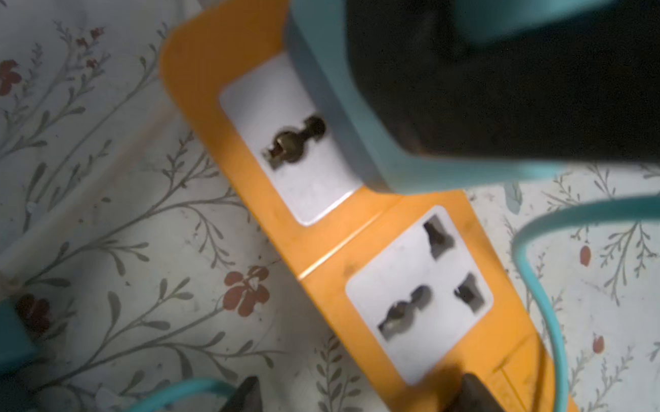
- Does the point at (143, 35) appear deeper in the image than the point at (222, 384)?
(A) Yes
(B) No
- A
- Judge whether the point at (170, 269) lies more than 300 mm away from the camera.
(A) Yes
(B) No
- B
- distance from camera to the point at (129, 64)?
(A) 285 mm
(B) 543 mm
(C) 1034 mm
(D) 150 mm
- D
